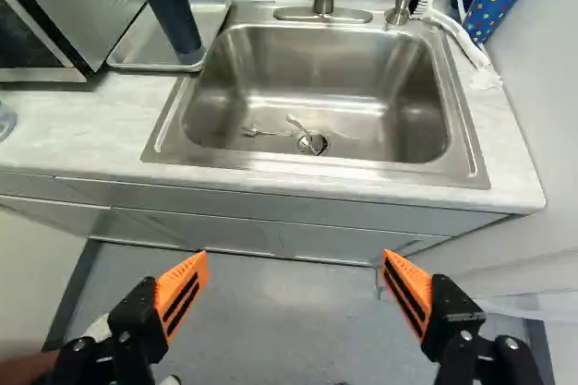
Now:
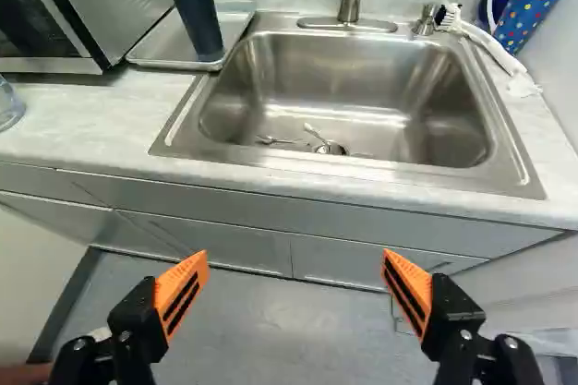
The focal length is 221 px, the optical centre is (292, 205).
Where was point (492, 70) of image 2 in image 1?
[459, 62]
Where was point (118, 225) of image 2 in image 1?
[115, 220]
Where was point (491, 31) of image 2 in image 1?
[461, 20]
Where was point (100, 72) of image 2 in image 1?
[84, 80]
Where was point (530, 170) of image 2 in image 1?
[479, 162]
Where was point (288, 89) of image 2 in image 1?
[269, 80]
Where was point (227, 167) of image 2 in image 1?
[216, 171]
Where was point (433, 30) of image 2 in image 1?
[407, 19]
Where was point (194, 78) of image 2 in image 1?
[176, 79]
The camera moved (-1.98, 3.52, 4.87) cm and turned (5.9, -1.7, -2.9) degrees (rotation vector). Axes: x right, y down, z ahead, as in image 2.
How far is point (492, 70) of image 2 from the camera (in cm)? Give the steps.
Same point in image 1: (459, 62)
Lens distortion: too large to triangulate
Depth by eye ≈ 46.7 cm
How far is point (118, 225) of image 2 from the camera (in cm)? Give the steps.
Same point in image 1: (115, 220)
Lens distortion: small
Without the rotation = (115, 220) rotated by (-5.9, 1.7, 2.9) degrees = (123, 234)
Shift in y = 234 − 225 = 9 px, too small to triangulate
Depth by eye ≈ 66.5 cm
